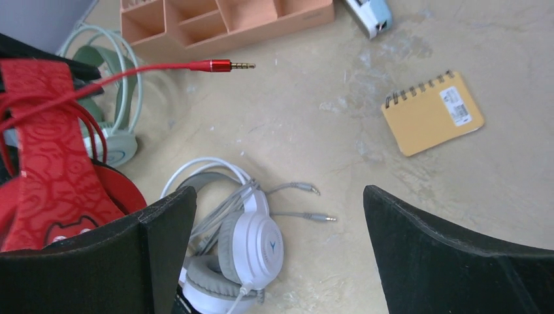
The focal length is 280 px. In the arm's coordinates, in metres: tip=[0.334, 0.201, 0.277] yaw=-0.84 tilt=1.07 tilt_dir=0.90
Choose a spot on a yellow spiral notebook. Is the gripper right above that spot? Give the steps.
Yellow spiral notebook: at (432, 112)
Where the gripper would land: (336, 199)
Gap right in the image ~ 0.131 m
Gap up in the image ~ 0.111 m
Image right, in the arm's axes = (cos(yaw), sin(yaw)) = (cos(-0.84), sin(-0.84)) = (0.667, -0.745)
Image up, in the arm's axes = (-sin(yaw), cos(yaw)) = (0.745, 0.667)
Move = gap right * image right + gap up * image up = 0.131 * (0.667, -0.745) + 0.111 * (0.745, 0.667) = (0.170, -0.024) m
Goal = tip + move = (0.334, 0.201) + (0.170, -0.024) = (0.504, 0.177) m
Distance to move = sqrt(0.170**2 + (-0.024)**2) = 0.172 m
Lined up (within 0.02 m)? 0.172 >= 0.02, so no
